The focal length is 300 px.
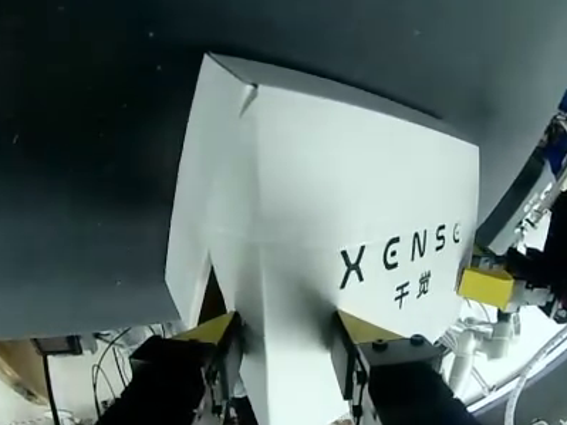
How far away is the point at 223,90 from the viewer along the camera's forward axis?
0.299 feet

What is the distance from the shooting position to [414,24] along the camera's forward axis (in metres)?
0.136

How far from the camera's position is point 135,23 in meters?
0.081

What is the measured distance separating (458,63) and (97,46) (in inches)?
8.77

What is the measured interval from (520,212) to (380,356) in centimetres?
126.1

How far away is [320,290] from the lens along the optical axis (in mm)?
109

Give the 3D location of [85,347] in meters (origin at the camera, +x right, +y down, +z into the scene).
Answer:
(-0.766, 0.523, 0.888)

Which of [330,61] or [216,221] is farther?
[330,61]

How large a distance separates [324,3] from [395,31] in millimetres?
51

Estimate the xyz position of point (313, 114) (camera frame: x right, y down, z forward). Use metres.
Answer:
(0.010, -0.032, 0.095)

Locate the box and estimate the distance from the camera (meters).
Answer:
[317, 245], 0.105 meters

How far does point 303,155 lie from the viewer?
0.095 metres

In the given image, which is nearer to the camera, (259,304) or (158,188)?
(259,304)

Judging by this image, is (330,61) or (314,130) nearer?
(314,130)

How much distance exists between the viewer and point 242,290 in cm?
10.3

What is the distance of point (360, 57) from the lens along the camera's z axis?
0.138 meters

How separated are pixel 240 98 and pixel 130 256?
117 millimetres

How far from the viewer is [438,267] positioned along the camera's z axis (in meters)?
0.182
